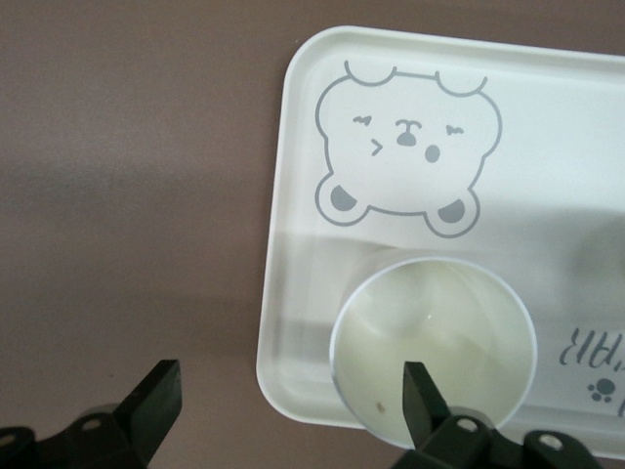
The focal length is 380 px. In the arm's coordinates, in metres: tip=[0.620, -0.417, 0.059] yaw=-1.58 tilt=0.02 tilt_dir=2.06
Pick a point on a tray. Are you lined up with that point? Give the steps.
Tray: pixel (586, 147)
Where the gripper would land: (300, 333)
Error right in the image ≈ 0.162 m
Error up in the image ≈ 0.104 m
Image right, in the arm's axes = (cos(yaw), sin(yaw)) = (cos(-1.58), sin(-1.58)) = (-0.009, -1.000)
Image up, in the arm's axes = (-sin(yaw), cos(yaw)) = (1.000, -0.009)
Move = error right × image right + error up × image up = 0.162 × (-0.009, -1.000) + 0.104 × (1.000, -0.009) = (0.103, -0.163) m
Goal = tip + move = (0.620, -0.417) + (0.103, -0.163) = (0.723, -0.580) m
Length of the move = √(0.103² + (-0.163)²) = 0.193 m
Lined up (within 0.02 m)? 0.193 ≥ 0.02, so no
